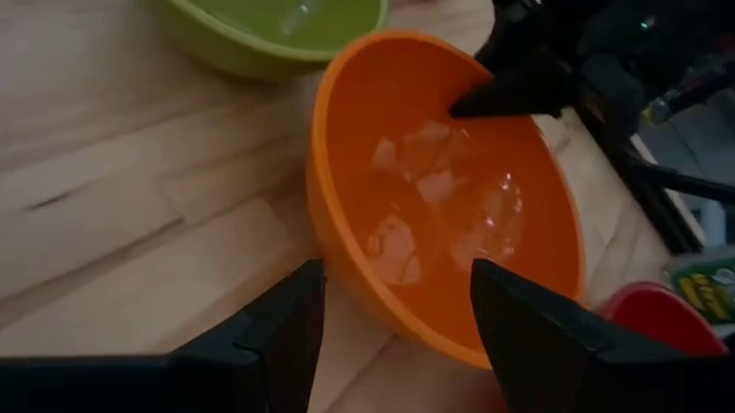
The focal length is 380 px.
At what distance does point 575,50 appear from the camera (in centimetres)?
25.0

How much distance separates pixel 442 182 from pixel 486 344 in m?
0.231

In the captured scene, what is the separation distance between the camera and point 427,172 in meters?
0.313

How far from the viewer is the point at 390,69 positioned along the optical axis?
0.256 m

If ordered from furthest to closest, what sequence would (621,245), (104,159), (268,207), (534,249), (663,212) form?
(663,212) > (621,245) > (534,249) > (268,207) > (104,159)

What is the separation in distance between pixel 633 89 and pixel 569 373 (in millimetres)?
210

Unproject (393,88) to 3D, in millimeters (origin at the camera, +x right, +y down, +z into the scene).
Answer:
(18, -85, 270)

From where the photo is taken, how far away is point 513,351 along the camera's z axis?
0.081 metres

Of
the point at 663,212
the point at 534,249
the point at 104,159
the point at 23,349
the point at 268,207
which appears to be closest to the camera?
the point at 23,349

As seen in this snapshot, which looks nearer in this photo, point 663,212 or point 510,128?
point 510,128

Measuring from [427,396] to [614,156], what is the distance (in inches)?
20.62

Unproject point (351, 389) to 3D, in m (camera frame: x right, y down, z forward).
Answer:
(-0.011, 0.120, 0.245)

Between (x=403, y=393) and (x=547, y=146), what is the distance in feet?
0.709

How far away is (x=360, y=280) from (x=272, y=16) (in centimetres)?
24.4

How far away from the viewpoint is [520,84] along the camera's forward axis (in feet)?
0.873

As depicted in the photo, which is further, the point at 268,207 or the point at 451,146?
the point at 451,146

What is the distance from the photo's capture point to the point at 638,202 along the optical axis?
603 mm

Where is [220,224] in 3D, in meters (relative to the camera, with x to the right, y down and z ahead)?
(-0.093, 0.011, 0.238)

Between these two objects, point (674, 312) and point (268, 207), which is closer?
point (268, 207)

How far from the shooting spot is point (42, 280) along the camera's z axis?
18.3 centimetres

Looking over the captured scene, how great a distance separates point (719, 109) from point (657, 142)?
2131 millimetres

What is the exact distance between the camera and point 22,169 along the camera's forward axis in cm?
19.4

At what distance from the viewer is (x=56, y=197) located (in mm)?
197
